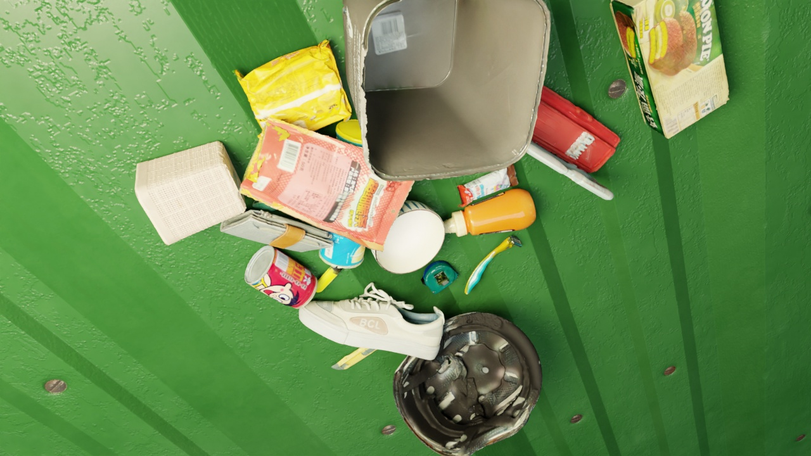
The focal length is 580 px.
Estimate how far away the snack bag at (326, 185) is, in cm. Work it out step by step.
Endpoints: (252, 155), (398, 213)
True size ≈ 20.4 cm
Apparent size = √((398 - 252)² + (213 - 155)²) = 157 px
Depth = focal length · true size / apparent size = 580 · 20.4 / 157 = 75.4 cm
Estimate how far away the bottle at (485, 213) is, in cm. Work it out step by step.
Endpoints: (443, 224), (535, 206)
True size ≈ 15.0 cm
Apparent size = √((535 - 443)² + (224 - 206)²) = 94 px
Depth = focal length · true size / apparent size = 580 · 15.0 / 94 = 92.6 cm
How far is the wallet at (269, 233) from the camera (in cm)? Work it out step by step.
Endpoints: (230, 218), (332, 245)
True size ≈ 14.8 cm
Apparent size = √((332 - 230)² + (245 - 218)²) = 106 px
Depth = focal length · true size / apparent size = 580 · 14.8 / 106 = 81.0 cm
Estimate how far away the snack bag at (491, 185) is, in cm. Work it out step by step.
Endpoints: (460, 196), (515, 173)
True size ≈ 9.5 cm
Apparent size = √((515 - 460)² + (196 - 173)²) = 60 px
Depth = focal length · true size / apparent size = 580 · 9.5 / 60 = 91.8 cm
